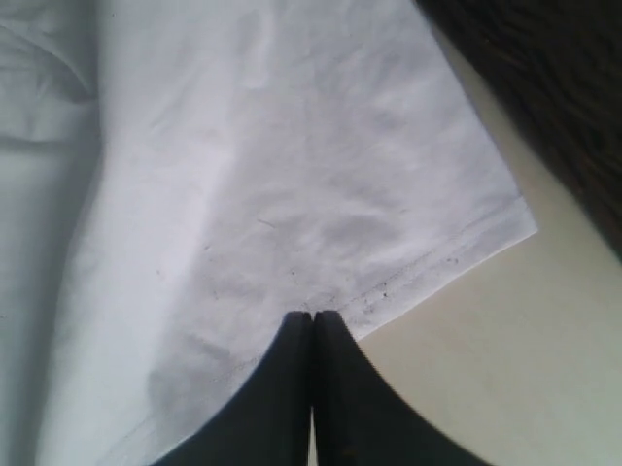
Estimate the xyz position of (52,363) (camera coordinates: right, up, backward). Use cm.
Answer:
(-14.2, -8.3, -26.8)

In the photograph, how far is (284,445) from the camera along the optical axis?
0.07m

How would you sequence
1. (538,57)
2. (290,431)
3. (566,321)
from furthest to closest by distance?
(566,321), (538,57), (290,431)

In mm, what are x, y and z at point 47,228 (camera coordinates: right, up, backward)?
(-149, -9, -275)

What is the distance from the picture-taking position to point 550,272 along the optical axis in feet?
0.87

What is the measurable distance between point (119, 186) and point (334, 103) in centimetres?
13.2

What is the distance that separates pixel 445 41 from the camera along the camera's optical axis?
0.905 ft

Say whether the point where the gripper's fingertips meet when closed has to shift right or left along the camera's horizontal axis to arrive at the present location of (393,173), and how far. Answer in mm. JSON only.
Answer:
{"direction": "right", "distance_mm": 46}

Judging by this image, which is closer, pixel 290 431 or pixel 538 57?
pixel 290 431

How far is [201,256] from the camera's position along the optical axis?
27.0 cm

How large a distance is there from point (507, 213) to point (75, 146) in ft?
0.81

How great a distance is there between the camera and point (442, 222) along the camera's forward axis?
26.8 cm

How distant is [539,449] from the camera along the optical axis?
0.26 m

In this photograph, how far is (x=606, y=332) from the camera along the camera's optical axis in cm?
26.3

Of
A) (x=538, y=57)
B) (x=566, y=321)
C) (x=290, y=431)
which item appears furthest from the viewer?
(x=566, y=321)

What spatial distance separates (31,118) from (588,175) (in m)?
0.30

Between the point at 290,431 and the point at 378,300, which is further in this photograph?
the point at 378,300

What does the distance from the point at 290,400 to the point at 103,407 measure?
0.23m

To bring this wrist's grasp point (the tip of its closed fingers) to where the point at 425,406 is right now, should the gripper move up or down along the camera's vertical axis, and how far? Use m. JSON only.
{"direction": "down", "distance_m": 0.071}

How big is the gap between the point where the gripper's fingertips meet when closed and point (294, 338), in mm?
22

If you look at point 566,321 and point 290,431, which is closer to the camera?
point 290,431

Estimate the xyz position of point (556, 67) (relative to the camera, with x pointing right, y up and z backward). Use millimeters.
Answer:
(110, 65, -215)

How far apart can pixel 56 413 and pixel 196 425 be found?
0.255 ft

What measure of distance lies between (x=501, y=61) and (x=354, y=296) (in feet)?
0.47

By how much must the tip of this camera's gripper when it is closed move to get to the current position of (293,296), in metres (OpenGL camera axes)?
(-0.011, -0.013, -0.147)

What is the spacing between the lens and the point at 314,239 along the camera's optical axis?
269 mm

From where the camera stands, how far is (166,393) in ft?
0.87
